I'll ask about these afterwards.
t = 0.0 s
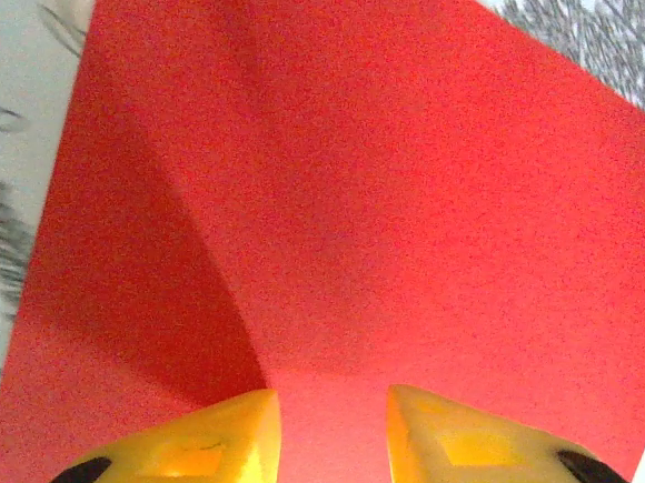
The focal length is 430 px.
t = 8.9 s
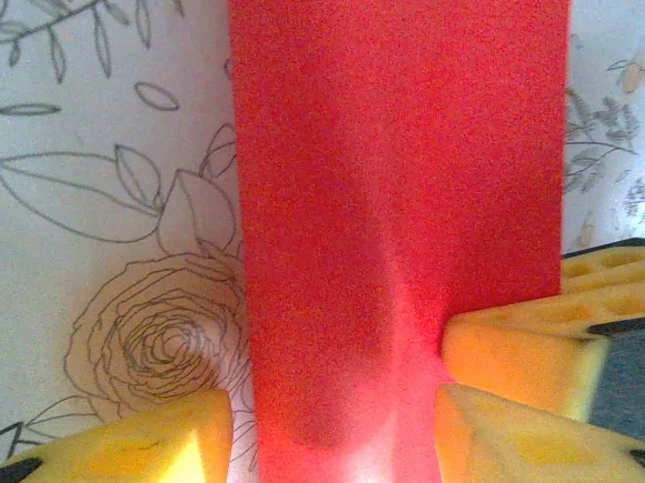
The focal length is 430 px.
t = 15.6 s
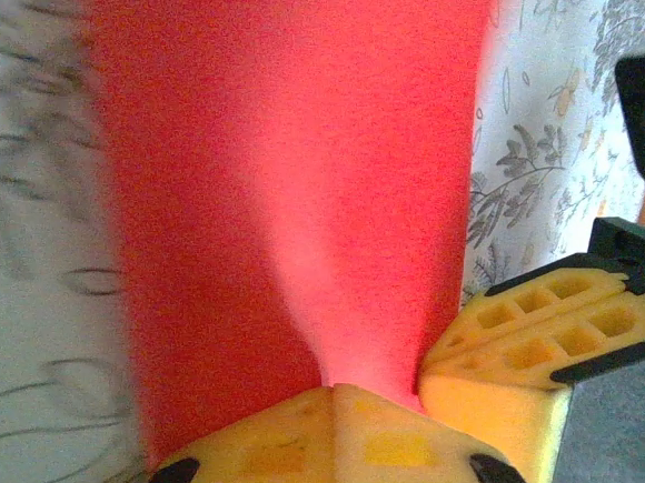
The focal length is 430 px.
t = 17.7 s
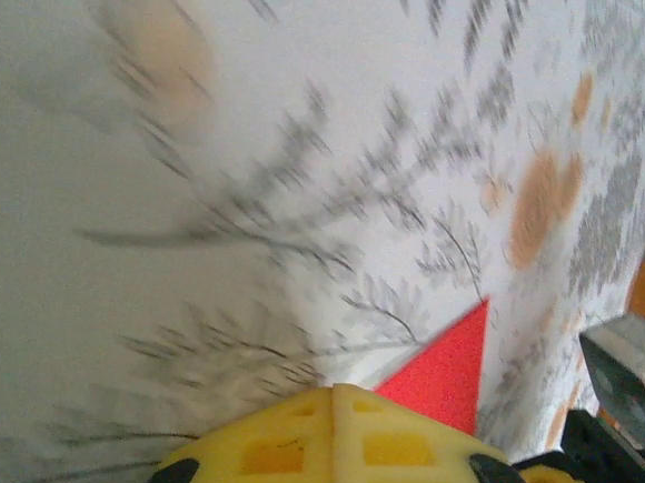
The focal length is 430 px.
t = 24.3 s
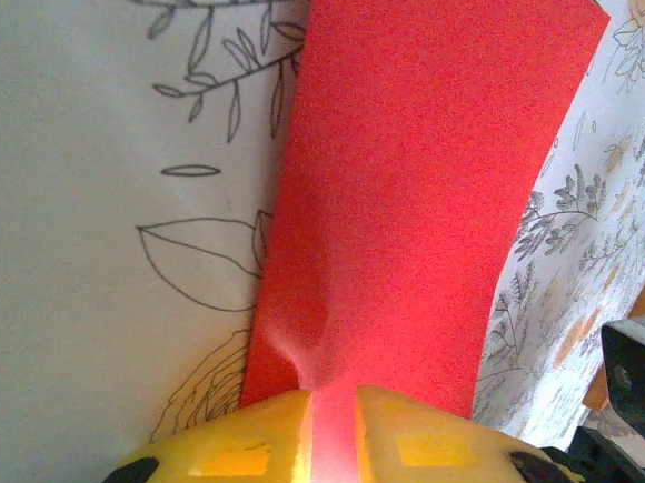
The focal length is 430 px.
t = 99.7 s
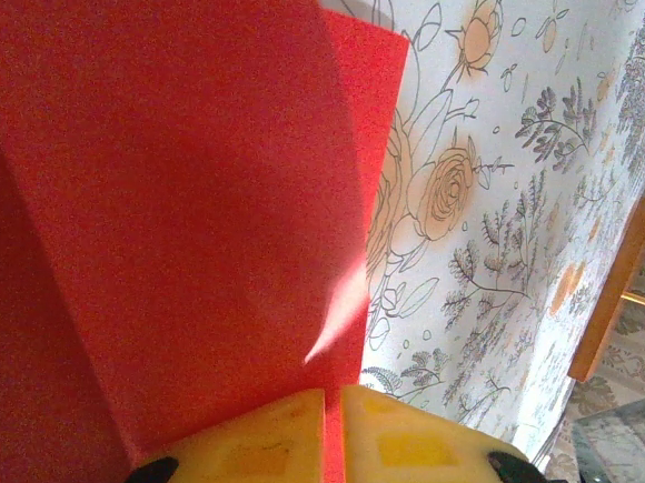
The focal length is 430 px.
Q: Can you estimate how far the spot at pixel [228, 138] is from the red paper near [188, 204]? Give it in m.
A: 0.011 m
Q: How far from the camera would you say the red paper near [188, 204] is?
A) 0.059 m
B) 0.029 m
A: A
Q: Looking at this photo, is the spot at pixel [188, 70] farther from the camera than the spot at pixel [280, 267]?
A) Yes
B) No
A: B
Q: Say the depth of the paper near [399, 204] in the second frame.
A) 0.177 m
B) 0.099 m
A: B
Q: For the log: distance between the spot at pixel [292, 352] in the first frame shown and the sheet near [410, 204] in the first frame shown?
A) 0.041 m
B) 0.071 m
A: A
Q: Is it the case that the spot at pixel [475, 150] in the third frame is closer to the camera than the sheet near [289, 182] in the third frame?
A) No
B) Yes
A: A
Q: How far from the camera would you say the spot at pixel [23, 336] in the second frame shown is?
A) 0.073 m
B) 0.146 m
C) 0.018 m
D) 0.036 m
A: A
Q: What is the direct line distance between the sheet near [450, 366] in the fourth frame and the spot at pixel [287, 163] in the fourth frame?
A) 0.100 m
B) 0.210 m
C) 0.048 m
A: A
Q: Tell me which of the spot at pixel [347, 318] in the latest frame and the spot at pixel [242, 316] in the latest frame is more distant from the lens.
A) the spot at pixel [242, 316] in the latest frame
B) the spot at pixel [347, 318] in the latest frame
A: B
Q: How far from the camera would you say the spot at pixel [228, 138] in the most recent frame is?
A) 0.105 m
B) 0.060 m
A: B
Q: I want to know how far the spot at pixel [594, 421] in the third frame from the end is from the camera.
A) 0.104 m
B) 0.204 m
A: B
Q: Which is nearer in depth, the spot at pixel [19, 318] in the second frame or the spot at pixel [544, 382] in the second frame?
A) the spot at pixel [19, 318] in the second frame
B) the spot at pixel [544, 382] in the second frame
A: A
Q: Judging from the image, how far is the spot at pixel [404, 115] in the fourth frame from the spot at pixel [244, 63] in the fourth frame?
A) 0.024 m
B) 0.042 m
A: B
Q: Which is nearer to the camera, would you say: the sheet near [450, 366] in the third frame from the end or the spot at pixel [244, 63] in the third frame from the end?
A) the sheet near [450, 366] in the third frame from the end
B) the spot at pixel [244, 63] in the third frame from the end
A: B
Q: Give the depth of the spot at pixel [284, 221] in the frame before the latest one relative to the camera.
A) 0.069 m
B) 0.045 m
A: A
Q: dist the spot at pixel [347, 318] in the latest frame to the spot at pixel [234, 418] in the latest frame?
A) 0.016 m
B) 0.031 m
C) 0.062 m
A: B
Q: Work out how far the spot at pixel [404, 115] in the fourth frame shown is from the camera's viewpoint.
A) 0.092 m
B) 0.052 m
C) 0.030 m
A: A
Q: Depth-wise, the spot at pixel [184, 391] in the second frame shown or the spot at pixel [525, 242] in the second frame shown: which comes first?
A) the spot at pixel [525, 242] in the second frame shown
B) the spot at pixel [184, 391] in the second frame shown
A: B
